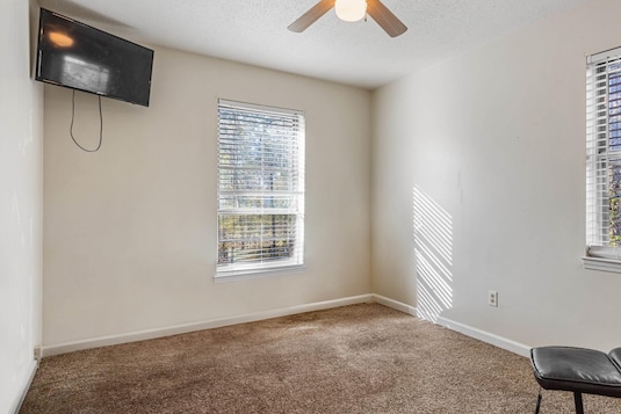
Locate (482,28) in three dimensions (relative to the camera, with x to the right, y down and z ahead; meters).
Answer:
(1.33, -1.38, 2.88)

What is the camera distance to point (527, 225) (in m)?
2.87

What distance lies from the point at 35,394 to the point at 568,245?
11.6ft

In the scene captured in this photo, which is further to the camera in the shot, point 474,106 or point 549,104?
point 474,106

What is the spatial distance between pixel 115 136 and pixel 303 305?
242 cm

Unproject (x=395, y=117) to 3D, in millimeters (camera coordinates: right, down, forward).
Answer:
(941, -989, 4218)

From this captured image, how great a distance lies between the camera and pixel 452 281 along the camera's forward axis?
3.52m

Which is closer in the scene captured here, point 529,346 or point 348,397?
point 348,397

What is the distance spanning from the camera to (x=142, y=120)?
3381mm

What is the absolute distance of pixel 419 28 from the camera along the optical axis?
2.92 meters

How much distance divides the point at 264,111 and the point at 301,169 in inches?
28.3

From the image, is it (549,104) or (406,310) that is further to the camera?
(406,310)

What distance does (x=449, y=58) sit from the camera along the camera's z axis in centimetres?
350

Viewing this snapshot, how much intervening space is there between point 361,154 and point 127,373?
122 inches

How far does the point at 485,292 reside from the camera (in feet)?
10.5

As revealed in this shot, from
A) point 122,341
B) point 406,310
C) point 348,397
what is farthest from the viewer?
point 406,310

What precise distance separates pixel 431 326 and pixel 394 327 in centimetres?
35

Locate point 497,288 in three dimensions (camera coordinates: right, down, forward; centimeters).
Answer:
(153, 66, 310)

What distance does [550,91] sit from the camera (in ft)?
8.84

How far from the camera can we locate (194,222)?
3629 millimetres

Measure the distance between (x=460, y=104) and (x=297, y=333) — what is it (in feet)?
8.28

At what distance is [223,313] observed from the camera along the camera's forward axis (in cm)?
376

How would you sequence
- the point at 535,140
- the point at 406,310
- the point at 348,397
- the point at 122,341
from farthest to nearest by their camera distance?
the point at 406,310 → the point at 122,341 → the point at 535,140 → the point at 348,397
